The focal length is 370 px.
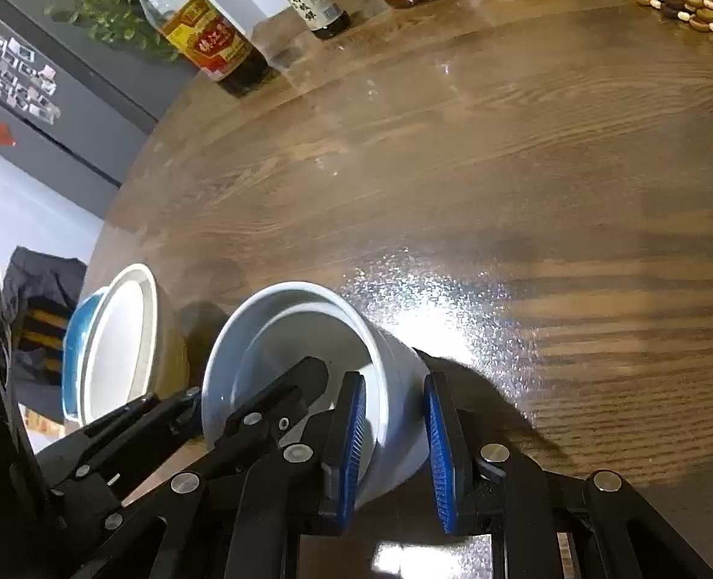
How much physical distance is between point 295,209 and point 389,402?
0.596ft

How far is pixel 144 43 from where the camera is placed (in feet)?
3.19

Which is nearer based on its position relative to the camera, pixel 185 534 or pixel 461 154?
pixel 185 534

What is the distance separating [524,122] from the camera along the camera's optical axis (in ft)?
0.59

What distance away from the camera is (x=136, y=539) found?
0.05 meters

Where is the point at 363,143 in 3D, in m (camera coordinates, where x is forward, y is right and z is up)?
(0.242, 0.003, 0.099)

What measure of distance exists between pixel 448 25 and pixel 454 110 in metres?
0.12

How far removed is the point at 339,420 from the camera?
9.3cm

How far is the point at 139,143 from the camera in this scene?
1128 millimetres

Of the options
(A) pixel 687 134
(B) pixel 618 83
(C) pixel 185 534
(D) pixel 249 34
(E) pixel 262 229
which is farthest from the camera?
(D) pixel 249 34

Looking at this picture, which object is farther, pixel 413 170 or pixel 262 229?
pixel 262 229

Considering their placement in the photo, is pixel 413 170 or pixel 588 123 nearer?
pixel 588 123

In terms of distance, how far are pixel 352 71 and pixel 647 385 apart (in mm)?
316

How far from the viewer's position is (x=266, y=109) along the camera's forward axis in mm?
342

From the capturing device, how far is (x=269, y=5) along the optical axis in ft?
3.76

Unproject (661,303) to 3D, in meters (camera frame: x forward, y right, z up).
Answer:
(0.115, 0.123, -0.006)

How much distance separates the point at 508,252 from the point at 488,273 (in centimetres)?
1.4

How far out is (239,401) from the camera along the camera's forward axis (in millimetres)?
149

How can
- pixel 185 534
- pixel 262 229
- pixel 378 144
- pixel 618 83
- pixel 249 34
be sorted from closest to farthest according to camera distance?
pixel 185 534
pixel 618 83
pixel 378 144
pixel 262 229
pixel 249 34

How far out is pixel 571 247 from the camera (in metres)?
0.14

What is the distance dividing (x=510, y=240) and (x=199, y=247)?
0.830 feet

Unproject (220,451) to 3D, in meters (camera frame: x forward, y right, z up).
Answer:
(0.103, -0.043, -0.050)

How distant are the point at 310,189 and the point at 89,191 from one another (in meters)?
1.71
